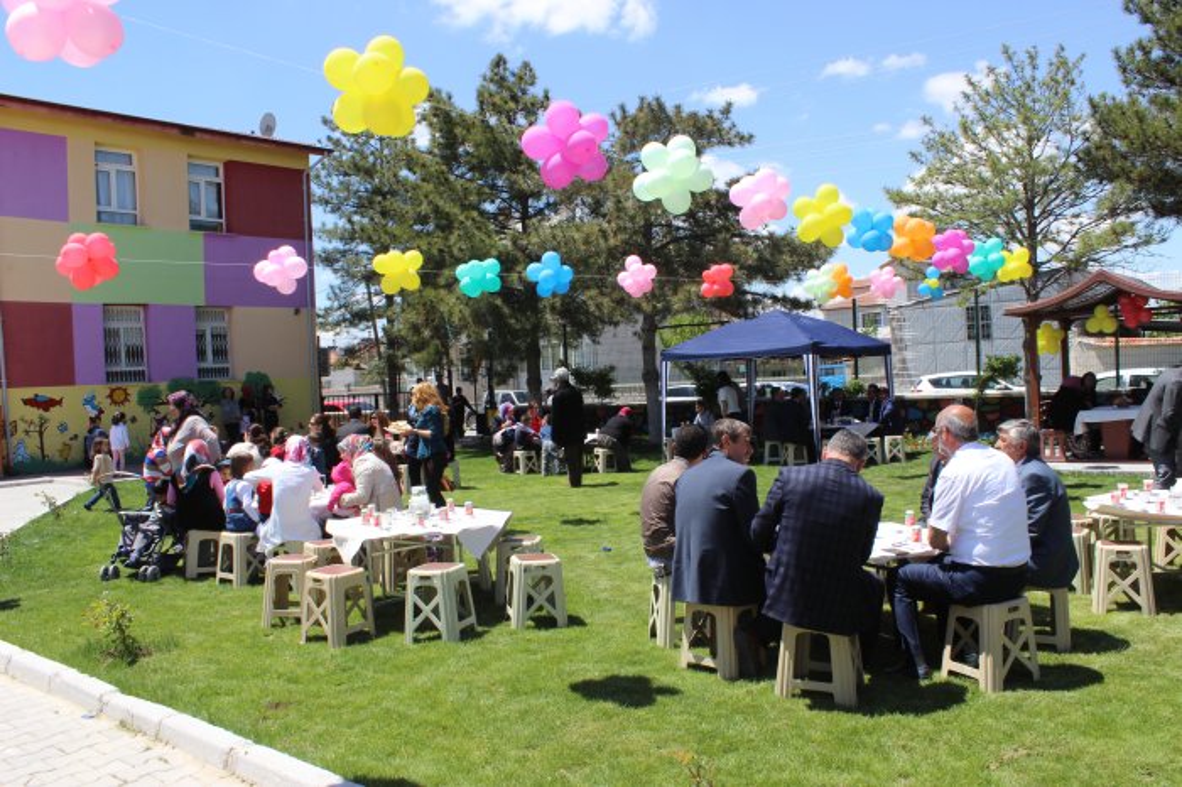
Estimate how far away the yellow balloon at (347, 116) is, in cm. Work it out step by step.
Endpoints: (348, 93), (348, 133)
True size: about 31.1 cm
Size in the image = 133 - 93 = 40 px
Focal length: about 940 px
Depth = focal length * true size / size in the image = 940 * 31.1 / 40 = 730.9 cm
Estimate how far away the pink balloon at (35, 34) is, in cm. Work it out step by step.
Endpoints: (32, 0), (32, 61)
True size: about 30.6 cm
Size in the image = 61 - 0 = 61 px
Depth = focal length * true size / size in the image = 940 * 30.6 / 61 = 471.5 cm
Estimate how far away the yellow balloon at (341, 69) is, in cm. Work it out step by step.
Endpoints: (341, 47), (341, 91)
True size: about 32.3 cm
Size in the image = 91 - 47 = 44 px
Depth = focal length * true size / size in the image = 940 * 32.3 / 44 = 690.0 cm
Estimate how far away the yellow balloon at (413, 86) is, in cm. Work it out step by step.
Endpoints: (413, 66), (413, 106)
True size: about 30.4 cm
Size in the image = 106 - 66 = 40 px
Depth = focal length * true size / size in the image = 940 * 30.4 / 40 = 714.4 cm
